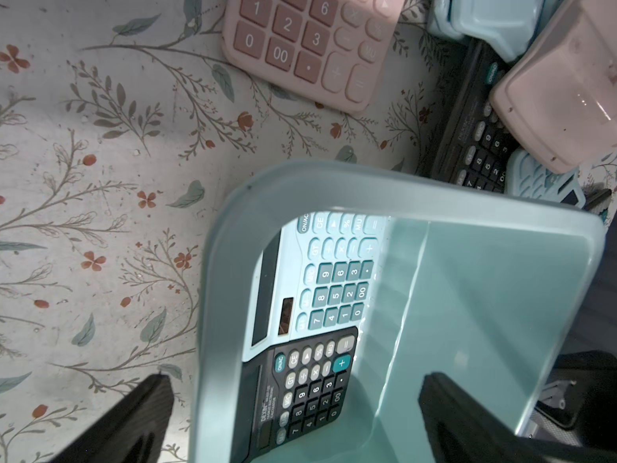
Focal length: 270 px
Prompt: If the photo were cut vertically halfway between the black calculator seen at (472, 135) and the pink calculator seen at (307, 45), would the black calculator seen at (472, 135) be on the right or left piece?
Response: right

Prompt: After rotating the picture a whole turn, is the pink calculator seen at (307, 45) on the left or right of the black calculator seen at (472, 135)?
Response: left

